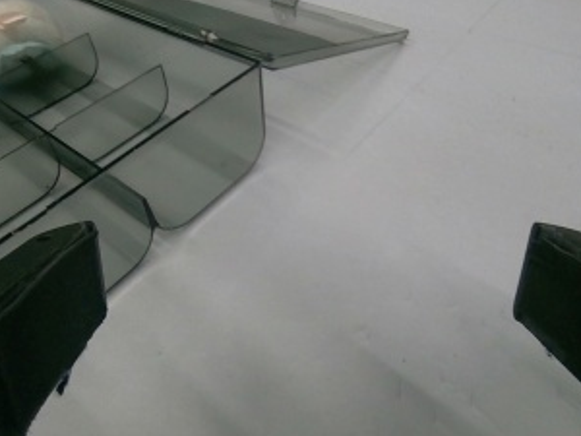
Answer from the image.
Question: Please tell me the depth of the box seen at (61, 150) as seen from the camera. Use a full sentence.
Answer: The scene depth at the box seen at (61, 150) is 15.7 centimeters.

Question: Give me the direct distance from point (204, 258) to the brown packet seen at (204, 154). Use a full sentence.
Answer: No brown packet in view, so I can't say.

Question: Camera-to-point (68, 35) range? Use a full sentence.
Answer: The camera is separated from point (68, 35) by 22.3 centimeters.

